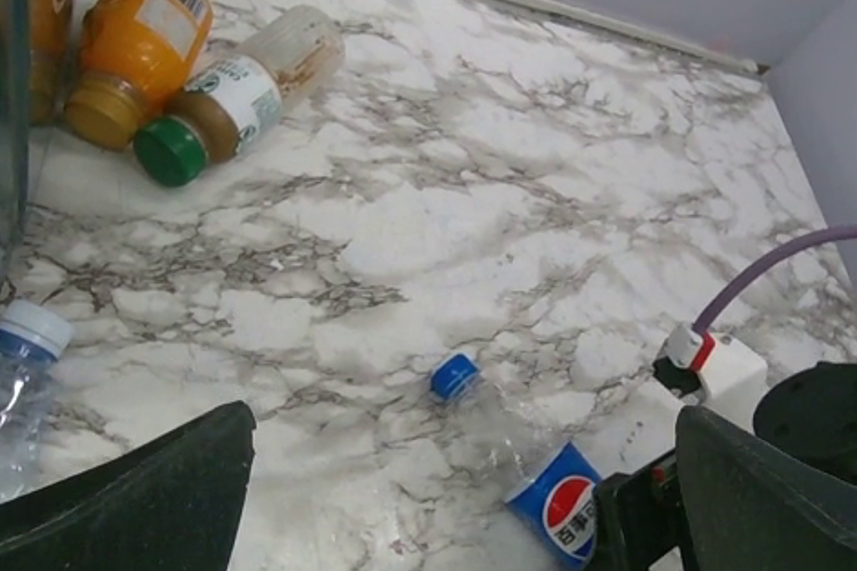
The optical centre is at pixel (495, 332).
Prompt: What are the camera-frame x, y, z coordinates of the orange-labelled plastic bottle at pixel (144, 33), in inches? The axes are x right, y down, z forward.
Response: -8.3, -7.1, 16.7

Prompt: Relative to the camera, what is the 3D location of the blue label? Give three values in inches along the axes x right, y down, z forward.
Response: 1.5, 4.1, 17.2

